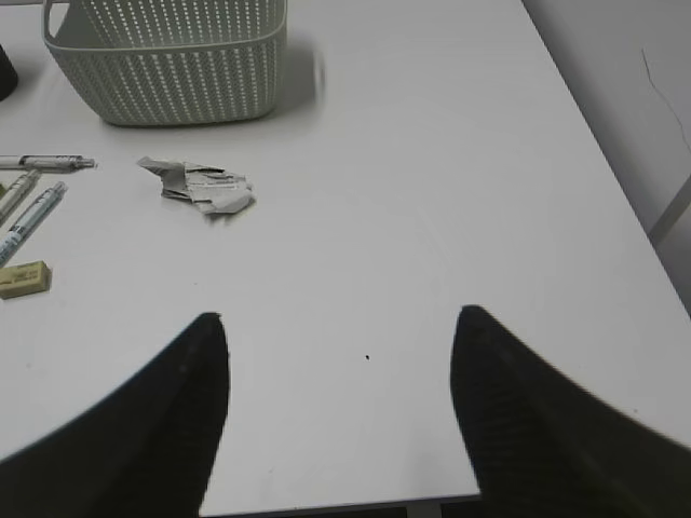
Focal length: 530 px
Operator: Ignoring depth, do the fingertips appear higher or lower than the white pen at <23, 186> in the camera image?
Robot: lower
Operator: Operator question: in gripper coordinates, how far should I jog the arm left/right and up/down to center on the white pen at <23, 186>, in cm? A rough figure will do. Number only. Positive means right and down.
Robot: (-26, 7)
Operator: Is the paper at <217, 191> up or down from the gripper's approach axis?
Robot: down
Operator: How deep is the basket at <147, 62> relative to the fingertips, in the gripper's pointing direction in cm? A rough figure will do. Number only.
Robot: 36
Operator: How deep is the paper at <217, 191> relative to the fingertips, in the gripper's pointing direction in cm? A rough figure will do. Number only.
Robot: 32
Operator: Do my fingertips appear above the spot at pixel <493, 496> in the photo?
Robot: yes
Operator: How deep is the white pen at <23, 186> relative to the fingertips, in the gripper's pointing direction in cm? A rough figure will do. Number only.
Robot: 34
